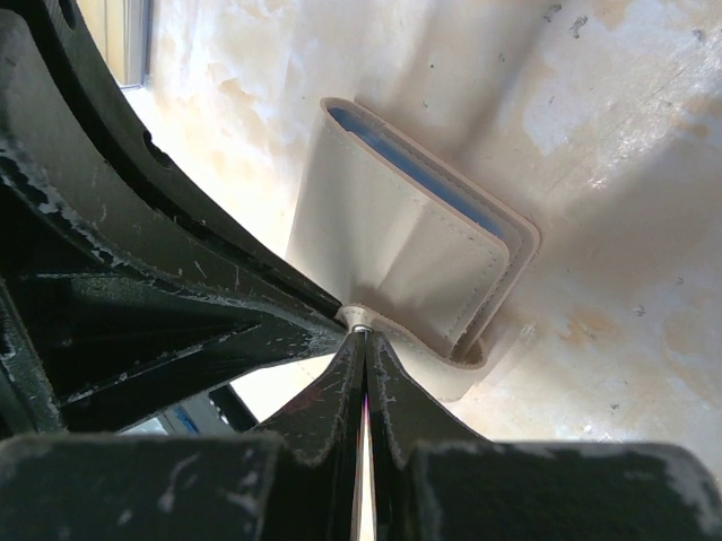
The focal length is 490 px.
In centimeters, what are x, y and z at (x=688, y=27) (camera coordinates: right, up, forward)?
(6.3, 4.6, 9.0)

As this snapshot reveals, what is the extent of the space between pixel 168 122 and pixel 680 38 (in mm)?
217

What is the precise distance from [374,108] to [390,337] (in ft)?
0.231

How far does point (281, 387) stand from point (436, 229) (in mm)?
164

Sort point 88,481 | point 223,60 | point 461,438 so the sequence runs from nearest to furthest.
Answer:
1. point 88,481
2. point 461,438
3. point 223,60

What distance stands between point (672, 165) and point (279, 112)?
0.131m

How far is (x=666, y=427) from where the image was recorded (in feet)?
0.399

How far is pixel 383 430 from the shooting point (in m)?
0.078

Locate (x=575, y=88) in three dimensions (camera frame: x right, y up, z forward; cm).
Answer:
(4.9, 4.1, 10.8)

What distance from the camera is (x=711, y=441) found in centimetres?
11.5

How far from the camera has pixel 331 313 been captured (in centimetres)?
15.3

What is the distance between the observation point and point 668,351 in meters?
0.115

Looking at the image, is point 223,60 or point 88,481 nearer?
point 88,481

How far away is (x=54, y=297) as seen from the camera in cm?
9.9

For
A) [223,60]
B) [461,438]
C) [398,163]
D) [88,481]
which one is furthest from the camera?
[223,60]

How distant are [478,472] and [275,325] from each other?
0.109 m

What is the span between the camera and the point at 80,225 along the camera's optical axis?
73 millimetres

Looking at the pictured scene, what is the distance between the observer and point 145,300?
11.2 centimetres

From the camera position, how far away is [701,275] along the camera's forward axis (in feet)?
0.340

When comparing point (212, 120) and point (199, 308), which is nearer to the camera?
point (199, 308)

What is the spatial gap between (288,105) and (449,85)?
0.069 meters

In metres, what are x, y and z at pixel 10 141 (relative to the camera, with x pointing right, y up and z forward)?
(-0.041, 0.015, 0.059)

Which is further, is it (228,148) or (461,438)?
(228,148)
